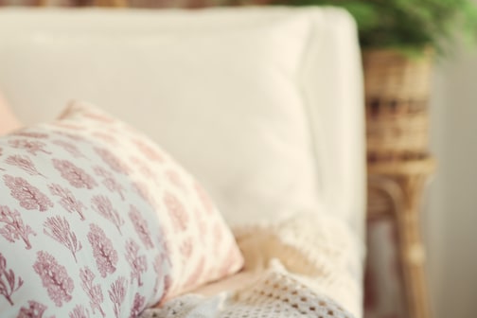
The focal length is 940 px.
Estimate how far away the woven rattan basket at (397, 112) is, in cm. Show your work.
Opposite edges: (396, 51), (396, 159)
Physical size ~ 21.8 cm
Apparent size = 159 - 51 = 108 px
Depth = focal length * physical size / apparent size = 940 * 21.8 / 108 = 189.7 cm
